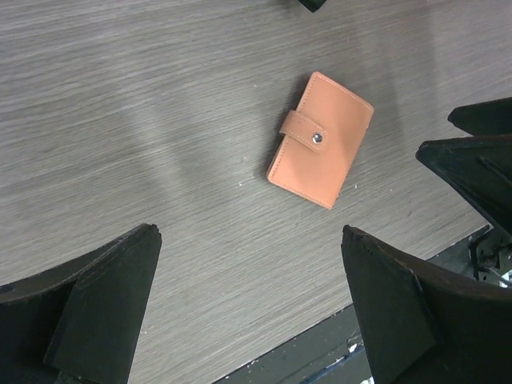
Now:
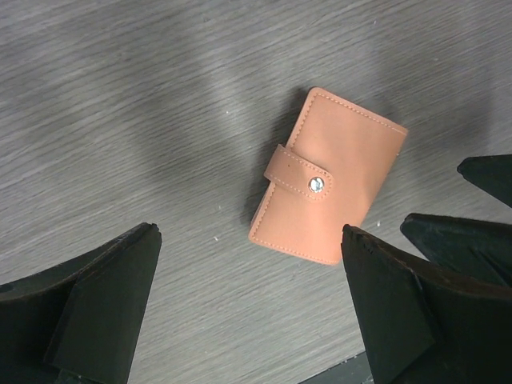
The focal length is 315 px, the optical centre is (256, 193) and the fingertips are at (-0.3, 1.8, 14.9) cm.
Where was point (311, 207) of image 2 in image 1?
[314, 155]
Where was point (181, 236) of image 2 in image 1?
[214, 179]
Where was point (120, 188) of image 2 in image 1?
[173, 133]
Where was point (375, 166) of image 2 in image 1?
[354, 132]
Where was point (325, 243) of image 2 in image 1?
[324, 187]
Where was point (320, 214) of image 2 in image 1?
[319, 162]
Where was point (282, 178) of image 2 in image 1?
[294, 131]
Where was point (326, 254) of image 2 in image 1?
[325, 197]
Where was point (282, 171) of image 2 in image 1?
[294, 126]
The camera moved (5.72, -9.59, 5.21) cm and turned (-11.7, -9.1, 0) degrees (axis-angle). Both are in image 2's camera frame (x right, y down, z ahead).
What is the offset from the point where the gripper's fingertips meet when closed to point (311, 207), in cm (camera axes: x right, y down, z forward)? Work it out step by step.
Same point in image 1: (314, 155)
Lens distortion: small
With the camera's turn undone = (314, 155) rotated by (11.7, 9.1, 0) degrees = (372, 84)
Disparity in y = 84 − 207 = -123 px
Pixels from centre = 84 − 193 = -109 px
Depth = (focal length × move down − pixels from centre × move ahead) ÷ disparity = (315 × (-9.59) − (-109) × 5.21) ÷ (-123) = (-3020.85 − (-567.89)) ÷ (-123) = -2452.96 ÷ (-123) = 19.9 cm
Right of the camera = (x − centre x) × depth ÷ focal length = (311 − 256) × 19.9 ÷ 315 = 3.5 cm
Down from the camera = (y − centre y) × depth ÷ focal length = (207 − 193) × 19.9 ÷ 315 = 0.9 cm
Offset = (right, down, depth) − fingertips = (3.5, 0.9, 19.9) − (-0.3, 1.8, 14.9) = (3.8, -0.9, 5.0) cm
Between the fingers? no
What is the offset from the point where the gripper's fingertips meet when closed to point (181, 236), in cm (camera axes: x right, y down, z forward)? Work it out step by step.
Same point in image 1: (214, 179)
Lens distortion: small
With the camera's turn undone = (214, 179) rotated by (11.7, 9.1, 0) degrees = (264, 113)
Disparity in y = 113 − 236 = -123 px
Pixels from centre = 113 − 193 = -80 px
Depth = (focal length × move down − pixels from centre × move ahead) ÷ disparity = (315 × (-9.59) − (-80) × 5.21) ÷ (-123) = (-3020.85 − (-416.8)) ÷ (-123) = -2604.05 ÷ (-123) = 21.2 cm
Right of the camera = (x − centre x) × depth ÷ focal length = (181 − 256) × 21.2 ÷ 315 = -5.0 cm
Down from the camera = (y − centre y) × depth ÷ focal length = (236 − 193) × 21.2 ÷ 315 = 2.9 cm
Offset = (right, down, depth) − fingertips = (-5.0, 2.9, 21.2) − (-0.3, 1.8, 14.9) = (-4.7, 1.1, 6.3) cm
Between the fingers? no
